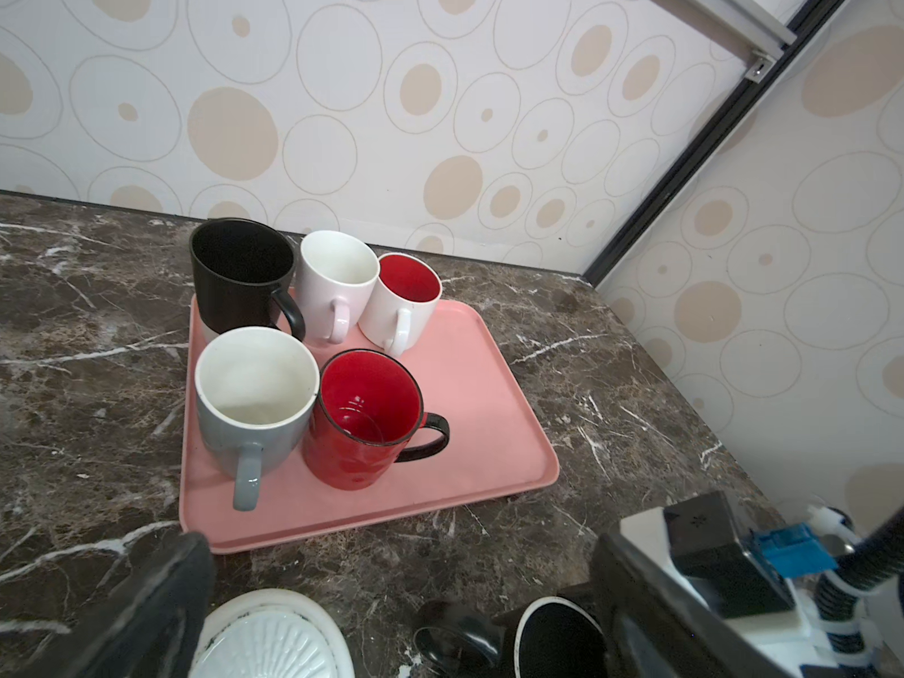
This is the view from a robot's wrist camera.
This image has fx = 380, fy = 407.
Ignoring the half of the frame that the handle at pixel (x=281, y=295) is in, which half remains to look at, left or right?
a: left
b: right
b: right
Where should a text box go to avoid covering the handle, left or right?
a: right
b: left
a: right
